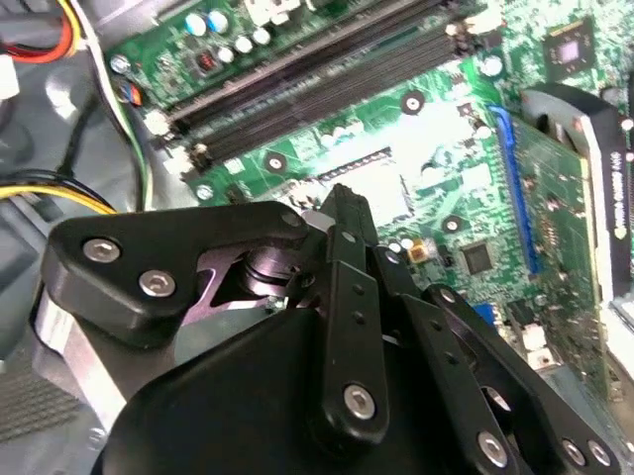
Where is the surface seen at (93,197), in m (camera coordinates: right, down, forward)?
(-0.104, -0.018, 0.182)

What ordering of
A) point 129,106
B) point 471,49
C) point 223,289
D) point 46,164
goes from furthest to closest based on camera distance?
point 46,164, point 129,106, point 471,49, point 223,289

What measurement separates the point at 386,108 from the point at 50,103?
0.568ft

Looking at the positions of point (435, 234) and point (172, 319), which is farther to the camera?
point (435, 234)

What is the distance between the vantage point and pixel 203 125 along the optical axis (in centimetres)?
19.1

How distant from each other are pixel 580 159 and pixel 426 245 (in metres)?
0.110

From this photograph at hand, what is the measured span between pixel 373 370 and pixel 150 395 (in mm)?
38

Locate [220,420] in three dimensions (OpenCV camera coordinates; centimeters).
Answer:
(-1.4, 2.7, 5.8)

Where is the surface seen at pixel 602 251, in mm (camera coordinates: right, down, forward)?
(110, 6, 149)

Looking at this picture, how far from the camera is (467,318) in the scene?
113 mm

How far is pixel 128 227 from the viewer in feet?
0.263

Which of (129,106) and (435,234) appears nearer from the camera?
(129,106)

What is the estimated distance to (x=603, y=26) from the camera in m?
0.169

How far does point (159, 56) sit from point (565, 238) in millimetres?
198

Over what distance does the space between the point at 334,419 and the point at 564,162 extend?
0.132 m

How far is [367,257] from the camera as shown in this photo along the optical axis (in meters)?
0.128

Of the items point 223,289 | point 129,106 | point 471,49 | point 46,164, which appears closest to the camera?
point 223,289

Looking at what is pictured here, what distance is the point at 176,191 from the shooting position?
22.6cm

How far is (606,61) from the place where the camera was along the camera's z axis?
0.177 metres

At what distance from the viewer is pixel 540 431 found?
84mm

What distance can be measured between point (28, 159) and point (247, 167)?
0.126 m

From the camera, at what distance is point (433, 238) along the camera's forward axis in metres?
0.230

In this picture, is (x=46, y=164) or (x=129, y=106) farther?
(x=46, y=164)
